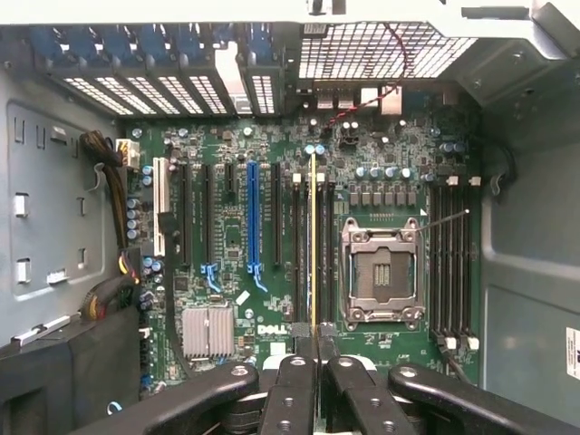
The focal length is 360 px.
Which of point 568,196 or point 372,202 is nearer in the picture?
point 568,196

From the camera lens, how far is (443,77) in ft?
0.93

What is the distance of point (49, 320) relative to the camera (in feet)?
0.74

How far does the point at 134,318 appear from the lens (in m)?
0.29

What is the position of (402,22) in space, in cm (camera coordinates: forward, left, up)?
(17.4, -5.6, 9.9)

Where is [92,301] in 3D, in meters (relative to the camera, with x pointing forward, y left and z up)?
(0.255, 0.141, -0.057)

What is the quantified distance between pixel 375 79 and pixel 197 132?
16.1 centimetres

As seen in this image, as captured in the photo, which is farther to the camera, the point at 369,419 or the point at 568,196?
the point at 568,196

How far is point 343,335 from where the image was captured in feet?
1.07

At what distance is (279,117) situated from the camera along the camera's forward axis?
323 millimetres

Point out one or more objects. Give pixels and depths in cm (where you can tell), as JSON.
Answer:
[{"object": "processor socket", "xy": [381, 275], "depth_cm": 32.3}, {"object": "ram", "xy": [314, 236]}]

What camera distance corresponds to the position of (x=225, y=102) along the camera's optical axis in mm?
284

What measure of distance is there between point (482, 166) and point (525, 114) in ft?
0.22

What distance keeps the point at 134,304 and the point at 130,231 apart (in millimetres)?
64

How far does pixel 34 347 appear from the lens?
0.20 m

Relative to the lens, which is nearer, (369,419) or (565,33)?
(369,419)

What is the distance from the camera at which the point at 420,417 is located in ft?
0.32

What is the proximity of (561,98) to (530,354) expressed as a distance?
18.3 cm
